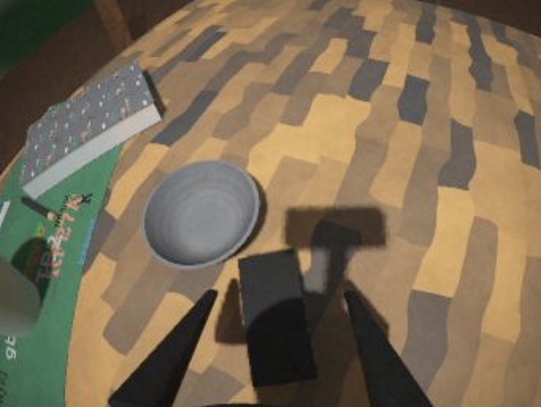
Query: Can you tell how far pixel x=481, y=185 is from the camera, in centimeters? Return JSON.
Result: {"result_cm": 21.8}
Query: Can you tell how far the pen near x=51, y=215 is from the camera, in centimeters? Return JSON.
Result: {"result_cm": 26.3}
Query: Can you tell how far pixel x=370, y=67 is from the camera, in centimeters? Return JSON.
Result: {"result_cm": 32.6}
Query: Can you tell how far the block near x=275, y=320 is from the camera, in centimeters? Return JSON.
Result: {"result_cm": 17.2}
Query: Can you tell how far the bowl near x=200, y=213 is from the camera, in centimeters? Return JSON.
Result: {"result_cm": 24.3}
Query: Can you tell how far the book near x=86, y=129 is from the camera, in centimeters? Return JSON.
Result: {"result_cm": 29.8}
